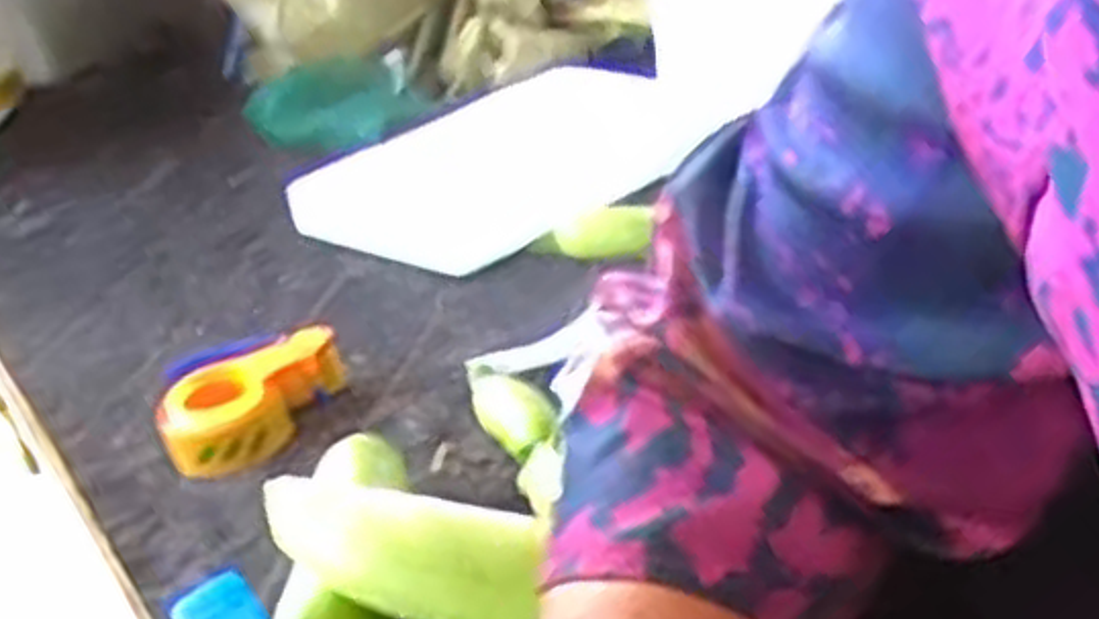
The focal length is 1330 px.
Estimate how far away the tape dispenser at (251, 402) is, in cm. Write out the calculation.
Edge pixels: (159, 435), (347, 372)
Physical size ~ 17.3 cm
Size in the image = sqrt((347 - 159)**2 + (435 - 372)**2) = 198 px
Distance = focal length * physical size / size in the image = 1330 * 17.3 / 198 = 116.2 cm
